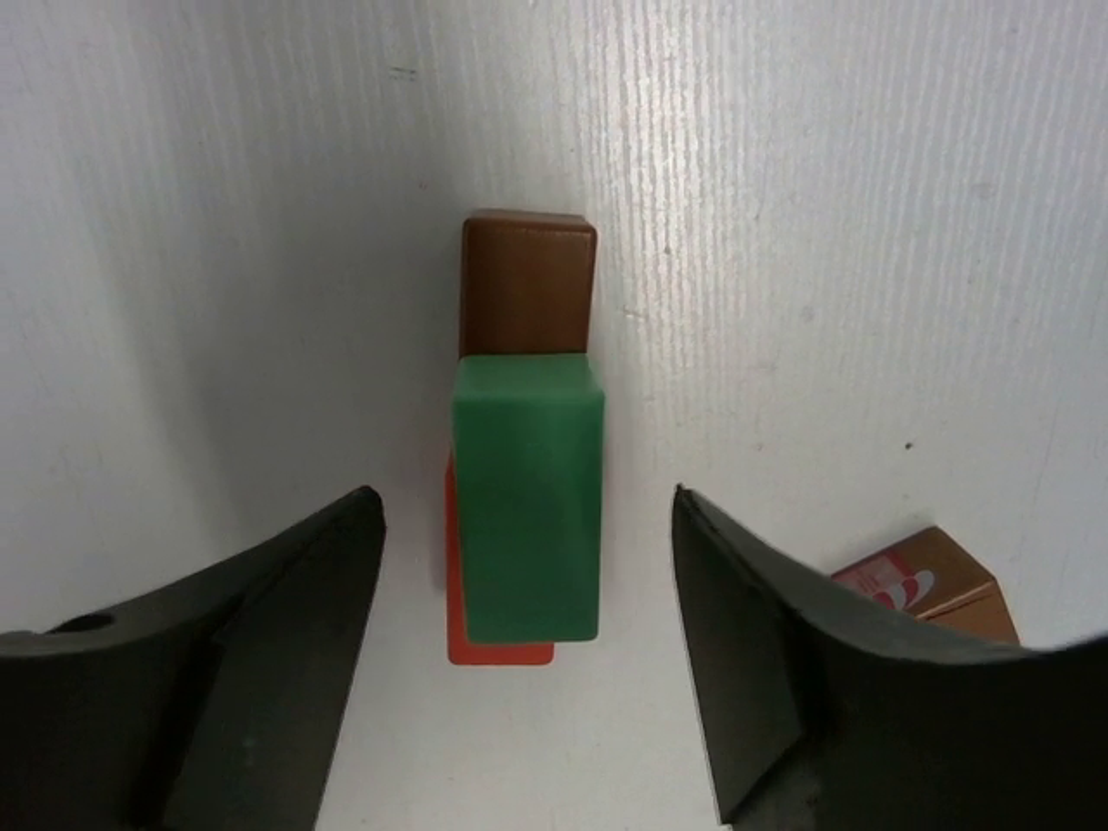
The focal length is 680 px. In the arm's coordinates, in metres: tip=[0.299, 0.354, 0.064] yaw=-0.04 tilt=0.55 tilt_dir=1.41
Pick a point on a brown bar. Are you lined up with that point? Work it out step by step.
Brown bar: at (528, 281)
Where the gripper would land: (525, 501)
Gap right in the image ≈ 0.001 m
Gap up in the image ≈ 0.045 m
Image right, in the arm's axes = (cos(yaw), sin(yaw)) = (cos(-0.04), sin(-0.04)) = (0.999, -0.040)
Image up, in the arm's axes = (-sin(yaw), cos(yaw)) = (0.040, 0.999)
Move = gap right × image right + gap up × image up = 0.001 × (0.999, -0.040) + 0.045 × (0.040, 0.999) = (0.003, 0.045) m
Target = tip + move = (0.299, 0.354) + (0.003, 0.045) = (0.302, 0.399) m
Length of the move = √(0.003² + 0.045²) = 0.045 m
Lined up (within 0.02 m)? 0.045 ≥ 0.02, so no
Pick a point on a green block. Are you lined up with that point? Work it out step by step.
Green block: at (528, 497)
Where the gripper would land: (525, 501)
Gap right in the image ≈ 0.001 m
Gap up in the image ≈ 0.006 m
Image right, in the arm's axes = (cos(yaw), sin(yaw)) = (cos(-0.04), sin(-0.04)) = (0.999, -0.040)
Image up, in the arm's axes = (-sin(yaw), cos(yaw)) = (0.040, 0.999)
Move = gap right × image right + gap up × image up = 0.001 × (0.999, -0.040) + 0.006 × (0.040, 0.999) = (0.001, 0.006) m
Target = tip + move = (0.299, 0.354) + (0.001, 0.006) = (0.300, 0.360) m
Length of the move = √(0.001² + 0.006²) = 0.006 m
Lined up (within 0.02 m)? 0.006 < 0.02, so yes
